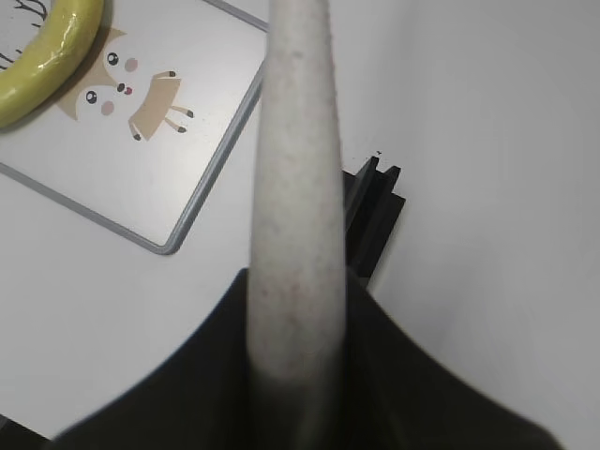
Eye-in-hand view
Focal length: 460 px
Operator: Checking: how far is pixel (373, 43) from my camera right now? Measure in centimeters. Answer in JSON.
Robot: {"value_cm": 41.1}
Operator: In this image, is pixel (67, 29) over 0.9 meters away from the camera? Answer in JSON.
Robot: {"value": false}
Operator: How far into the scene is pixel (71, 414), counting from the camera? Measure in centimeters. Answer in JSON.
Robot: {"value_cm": 40.0}
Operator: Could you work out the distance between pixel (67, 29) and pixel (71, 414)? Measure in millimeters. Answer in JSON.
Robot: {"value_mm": 324}
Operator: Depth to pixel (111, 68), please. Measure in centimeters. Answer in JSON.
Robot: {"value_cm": 40.8}
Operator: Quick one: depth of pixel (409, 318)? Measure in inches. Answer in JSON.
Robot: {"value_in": 15.7}
